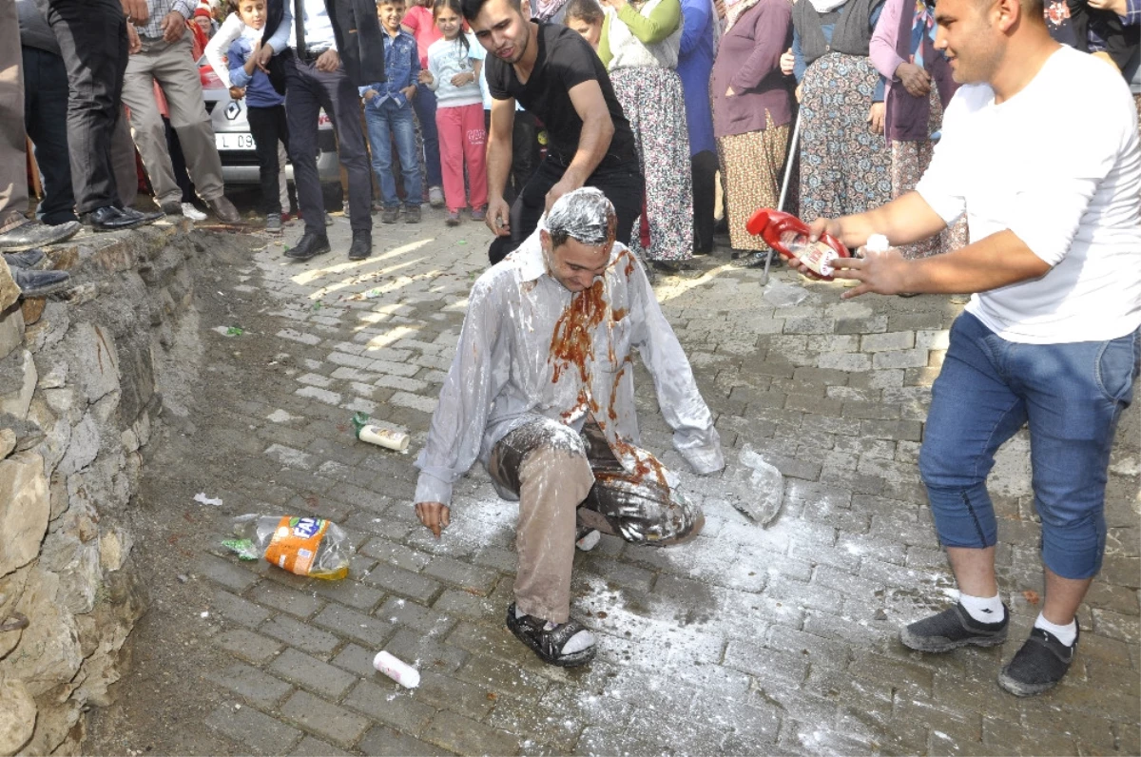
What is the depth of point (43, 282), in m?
3.246
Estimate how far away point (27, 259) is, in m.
3.604
